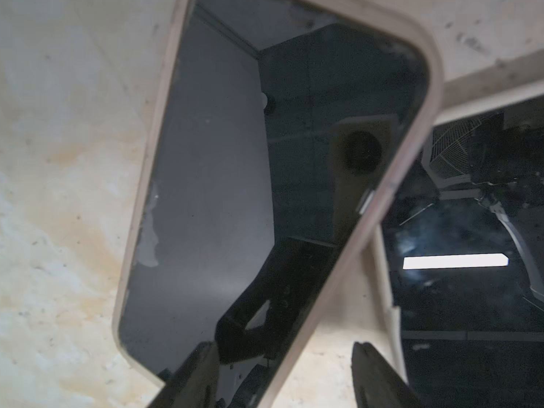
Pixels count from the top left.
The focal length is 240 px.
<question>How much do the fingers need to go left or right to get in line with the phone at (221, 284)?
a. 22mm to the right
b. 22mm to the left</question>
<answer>b</answer>
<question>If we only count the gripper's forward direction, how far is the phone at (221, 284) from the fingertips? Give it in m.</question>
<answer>0.014m</answer>
